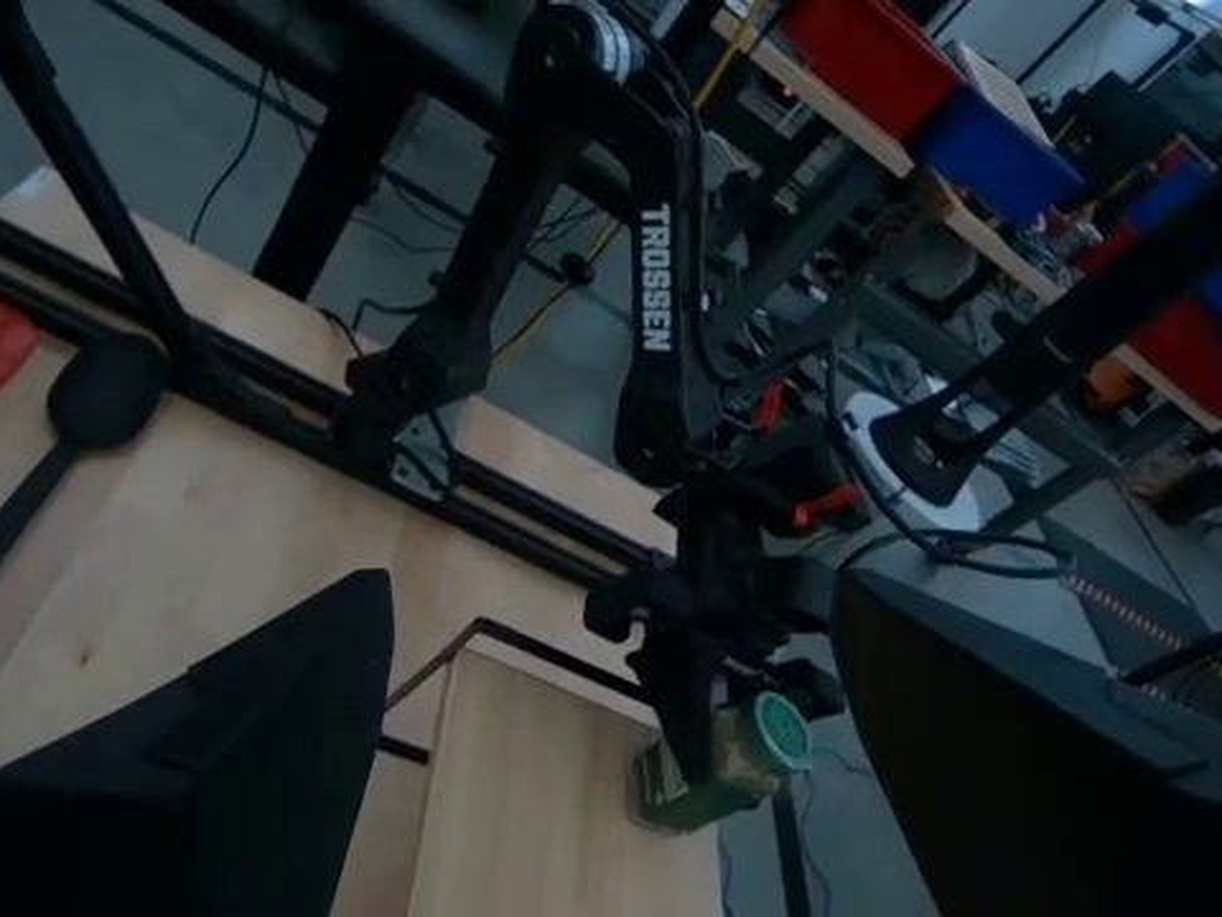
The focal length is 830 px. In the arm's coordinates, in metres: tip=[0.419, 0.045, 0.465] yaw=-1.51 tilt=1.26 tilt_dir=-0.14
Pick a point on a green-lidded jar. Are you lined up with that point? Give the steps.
Green-lidded jar: pixel (762, 729)
Where the gripper would land if it went straight down: below the picture
Error right in the picture ≈ 0.266 m
Error up in the picture ≈ 0.173 m
Picture right, in the arm's axes = (cos(yaw), sin(yaw)) = (cos(-1.51), sin(-1.51)) = (0.061, -0.998)
Picture up, in the arm's axes = (-sin(yaw), cos(yaw)) = (0.998, 0.061)
Move = error right × picture right + error up × picture up = 0.266 × (0.061, -0.998) + 0.173 × (0.998, 0.061) = (0.189, -0.255) m
Goal = tip + move = (0.419, 0.045) + (0.189, -0.255) = (0.608, -0.210) m
Distance to move = √(0.189² + (-0.255)²) = 0.317 m
Lined up (within 0.02 m)? 0.317 ≥ 0.02, so no
